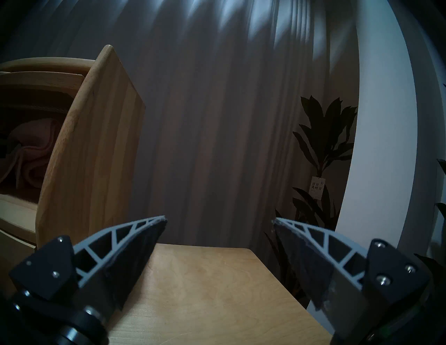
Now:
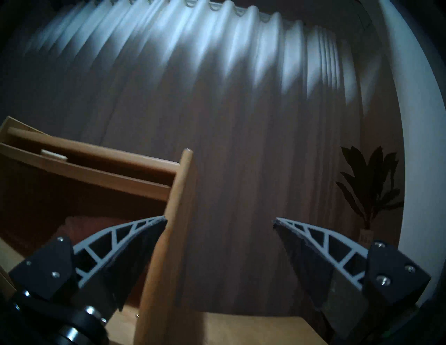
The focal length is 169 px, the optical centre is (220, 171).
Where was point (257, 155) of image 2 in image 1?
[217, 101]
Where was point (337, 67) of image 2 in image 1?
[308, 20]
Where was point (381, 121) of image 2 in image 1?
[346, 79]
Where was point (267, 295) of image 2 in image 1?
[225, 236]
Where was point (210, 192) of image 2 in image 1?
[168, 138]
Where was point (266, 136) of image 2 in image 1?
[228, 81]
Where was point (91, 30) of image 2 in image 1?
out of view
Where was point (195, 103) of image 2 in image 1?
[153, 41]
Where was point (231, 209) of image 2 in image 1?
[190, 156]
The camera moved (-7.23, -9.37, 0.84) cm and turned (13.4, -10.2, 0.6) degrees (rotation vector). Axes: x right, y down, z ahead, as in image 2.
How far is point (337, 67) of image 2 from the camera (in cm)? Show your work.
In image 1: (308, 20)
Lens distortion: too large to triangulate
Estimated depth ≈ 143.6 cm
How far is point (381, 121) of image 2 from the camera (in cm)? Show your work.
In image 1: (346, 79)
Lens distortion: too large to triangulate
Estimated depth ≈ 124.2 cm
